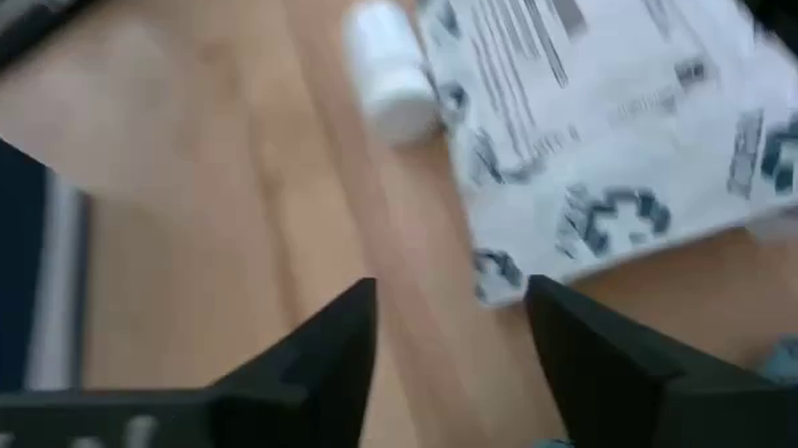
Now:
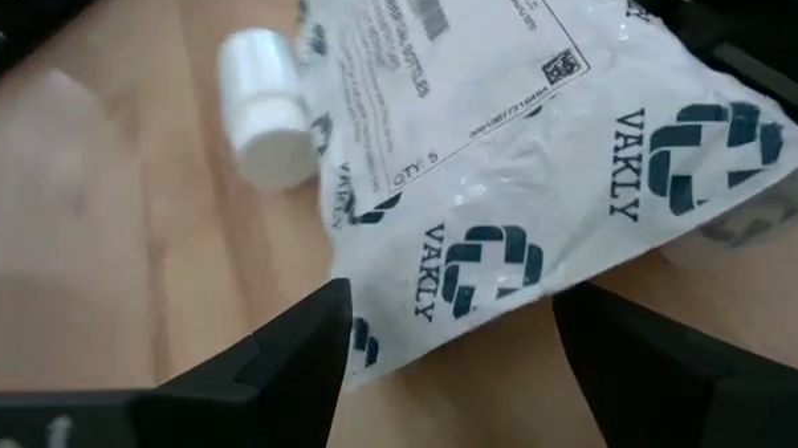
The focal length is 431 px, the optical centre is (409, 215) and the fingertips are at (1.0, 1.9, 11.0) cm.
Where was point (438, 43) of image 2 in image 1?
[576, 41]
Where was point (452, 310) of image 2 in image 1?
[593, 251]
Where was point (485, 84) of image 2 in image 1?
[622, 80]
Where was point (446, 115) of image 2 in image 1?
[585, 101]
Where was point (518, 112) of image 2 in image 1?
[652, 101]
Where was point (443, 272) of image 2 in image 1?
[584, 222]
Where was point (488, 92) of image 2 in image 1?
[624, 85]
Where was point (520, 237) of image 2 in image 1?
[650, 200]
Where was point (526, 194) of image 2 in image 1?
[658, 167]
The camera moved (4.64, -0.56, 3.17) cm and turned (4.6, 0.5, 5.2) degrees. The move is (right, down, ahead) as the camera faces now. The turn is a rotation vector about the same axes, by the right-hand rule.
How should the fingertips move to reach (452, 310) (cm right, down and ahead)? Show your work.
Match in image 1: (593, 251)
Lens distortion: small
With the camera's turn undone = (593, 251) rotated by (-4.6, -0.5, -5.2) degrees = (594, 269)
Parallax in x = 594 - 452 = 142 px
Pixels from centre = 594 - 409 = 185 px
Depth = (focal length · move right - pixels from centre · move ahead) / parallax = (431 · 4.64 - 185 · 3.17) / 142 = (1999.84 - 586.45) / 142 = 1413.39 / 142 = 10.0 cm
Right of the camera = (x - centre x) · depth / focal length = (452 - 409) · 10.0 / 431 = 1.0 cm
Down from the camera = (y - centre y) · depth / focal length = (310 - 215) · 10.0 / 431 = 2.2 cm
Offset = (right, down, depth) - fingertips = (1.0, 2.2, 10.0) - (1.0, 1.9, 11.0) = (0.0, 0.3, -1.0) cm
Would the fingertips close on that exact spot? yes
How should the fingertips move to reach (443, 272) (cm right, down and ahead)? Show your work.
Match in image 1: (584, 222)
Lens distortion: small
With the camera's turn undone = (584, 222) rotated by (-4.6, -0.5, -5.2) degrees = (582, 241)
Parallax in x = 582 - 443 = 139 px
Pixels from centre = 582 - 409 = 173 px
Depth = (focal length · move right - pixels from centre · move ahead) / parallax = (431 · 4.64 - 173 · 3.17) / 139 = (1999.84 - 548.41) / 139 = 1451.43 / 139 = 10.4 cm
Right of the camera = (x - centre x) · depth / focal length = (443 - 409) · 10.4 / 431 = 0.8 cm
Down from the camera = (y - centre y) · depth / focal length = (272 - 215) · 10.4 / 431 = 1.4 cm
Offset = (right, down, depth) - fingertips = (0.8, 1.4, 10.4) - (1.0, 1.9, 11.0) = (-0.2, -0.5, -0.6) cm
Would the fingertips close on that exact spot? yes
